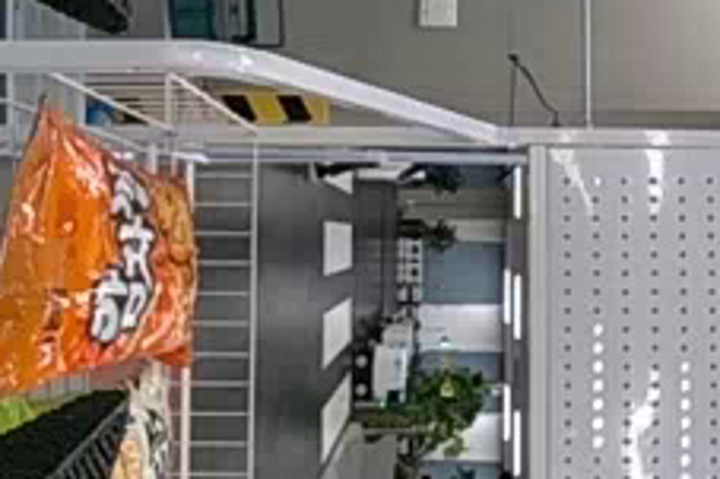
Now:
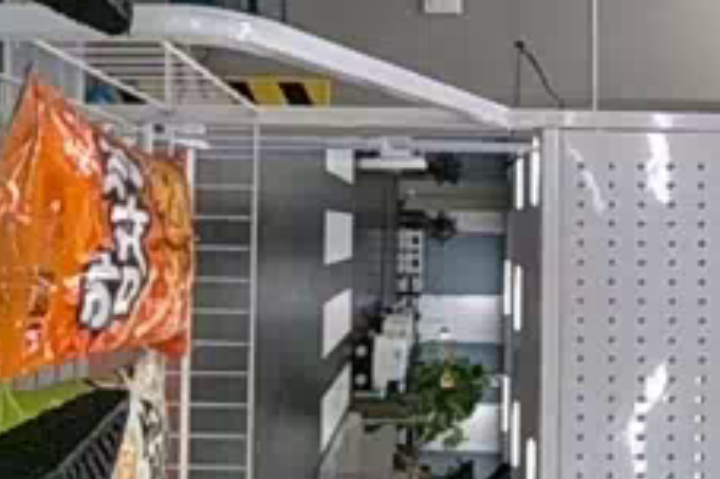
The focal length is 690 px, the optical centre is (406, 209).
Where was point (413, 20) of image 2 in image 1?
[410, 34]
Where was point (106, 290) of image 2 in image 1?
[114, 305]
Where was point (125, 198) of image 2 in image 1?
[132, 217]
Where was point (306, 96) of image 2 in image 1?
[304, 111]
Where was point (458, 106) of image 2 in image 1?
[451, 127]
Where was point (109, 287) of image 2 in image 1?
[117, 302]
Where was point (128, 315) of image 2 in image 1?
[135, 328]
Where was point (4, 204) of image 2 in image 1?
[21, 226]
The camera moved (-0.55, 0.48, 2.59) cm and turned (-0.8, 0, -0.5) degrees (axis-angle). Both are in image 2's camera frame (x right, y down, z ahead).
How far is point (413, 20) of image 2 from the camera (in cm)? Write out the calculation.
In image 1: (410, 34)
Lens distortion: small
With the camera's turn undone = (410, 34) rotated by (0.8, 0, 0.5) degrees = (412, 24)
Disparity in y = 24 − 20 = 4 px, too small to triangulate
Depth ≈ 219.0 cm
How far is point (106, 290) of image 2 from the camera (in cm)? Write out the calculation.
In image 1: (114, 305)
Lens distortion: small
With the camera's turn undone = (114, 305) rotated by (0.8, 0, 0.5) degrees = (114, 293)
Disparity in x = 114 − 106 = 8 px, too small to triangulate
Depth ≈ 41.5 cm
